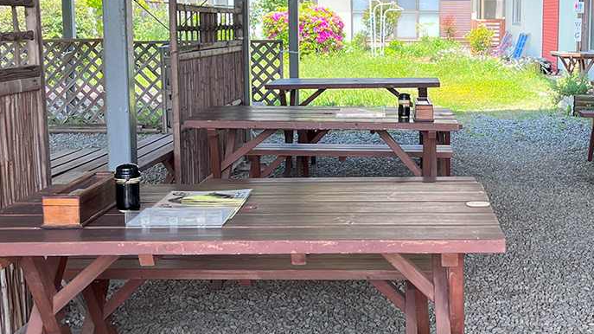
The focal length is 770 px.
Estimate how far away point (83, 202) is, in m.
2.281
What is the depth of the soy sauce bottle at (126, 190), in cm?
243.4
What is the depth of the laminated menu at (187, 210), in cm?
242.6
